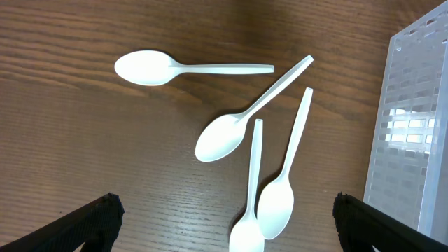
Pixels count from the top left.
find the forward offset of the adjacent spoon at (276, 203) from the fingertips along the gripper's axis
~11.4cm

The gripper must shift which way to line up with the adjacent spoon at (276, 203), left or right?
right

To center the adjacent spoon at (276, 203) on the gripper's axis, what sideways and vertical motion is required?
right: 5.5cm, down: 11.1cm

